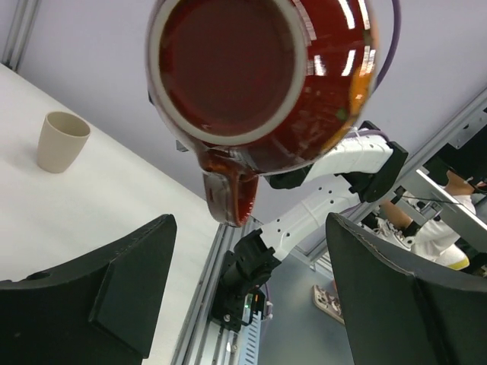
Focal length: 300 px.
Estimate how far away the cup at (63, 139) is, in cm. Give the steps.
Physical span ≈ 12.3 cm
Endpoints: (53, 173), (71, 114)
Span in the image = sqrt((71 - 53)^2 + (173 - 114)^2) = 62 px
Distance from the camera = focal length * physical span / span in the image = 300 * 12.3 / 62 = 59.5 cm
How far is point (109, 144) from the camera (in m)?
0.772
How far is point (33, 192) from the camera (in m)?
0.525
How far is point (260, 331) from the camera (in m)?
0.607
